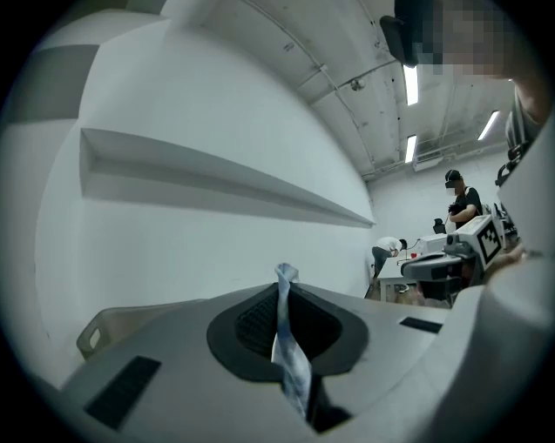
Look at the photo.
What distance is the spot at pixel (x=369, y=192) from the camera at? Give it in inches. 156.6 inches
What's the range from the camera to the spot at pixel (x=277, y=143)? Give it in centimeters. 65.7 centimeters
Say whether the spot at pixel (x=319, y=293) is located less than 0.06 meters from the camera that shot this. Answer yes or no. no
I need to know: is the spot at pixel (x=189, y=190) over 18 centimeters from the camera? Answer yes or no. yes
